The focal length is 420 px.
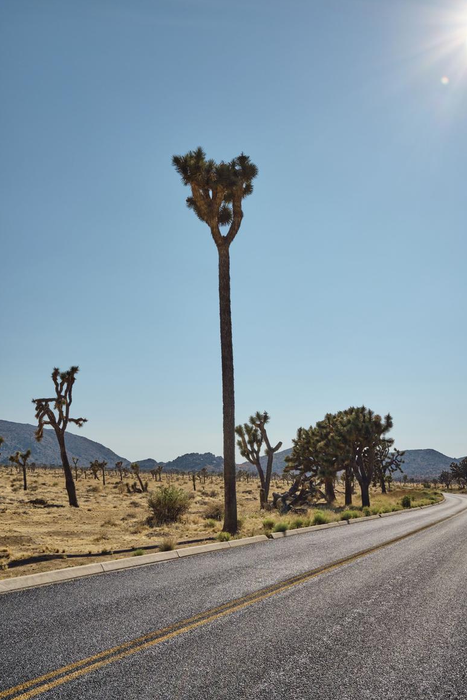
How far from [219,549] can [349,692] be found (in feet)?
26.9

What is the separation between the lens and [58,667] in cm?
381

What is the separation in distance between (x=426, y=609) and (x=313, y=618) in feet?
6.04

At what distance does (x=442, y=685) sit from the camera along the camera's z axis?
12.1 feet

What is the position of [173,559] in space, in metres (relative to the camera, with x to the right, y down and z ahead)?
(-1.35, 4.75, 9.52)

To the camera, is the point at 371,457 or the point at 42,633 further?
the point at 371,457

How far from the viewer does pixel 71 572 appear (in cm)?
785

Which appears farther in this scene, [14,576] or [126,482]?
[126,482]

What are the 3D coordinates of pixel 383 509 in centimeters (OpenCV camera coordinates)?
(1089, 1155, 3029)

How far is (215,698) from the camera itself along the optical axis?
10.9ft

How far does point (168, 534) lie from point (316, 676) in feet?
42.4

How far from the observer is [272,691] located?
3.47 meters

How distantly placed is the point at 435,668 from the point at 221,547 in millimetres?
8102

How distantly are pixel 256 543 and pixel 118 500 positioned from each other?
29.4m

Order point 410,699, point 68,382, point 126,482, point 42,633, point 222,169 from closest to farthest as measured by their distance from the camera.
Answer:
1. point 410,699
2. point 42,633
3. point 222,169
4. point 68,382
5. point 126,482

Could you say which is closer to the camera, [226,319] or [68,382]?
[226,319]

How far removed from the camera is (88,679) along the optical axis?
361 centimetres

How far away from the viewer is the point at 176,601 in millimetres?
5848

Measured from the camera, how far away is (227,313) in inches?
673

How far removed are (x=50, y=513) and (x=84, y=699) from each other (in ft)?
78.6

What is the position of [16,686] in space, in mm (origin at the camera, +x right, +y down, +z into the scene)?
(-1792, 2771, 3470)

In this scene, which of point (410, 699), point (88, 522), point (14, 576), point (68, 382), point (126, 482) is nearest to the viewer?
point (410, 699)

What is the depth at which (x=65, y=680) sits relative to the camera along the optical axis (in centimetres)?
357
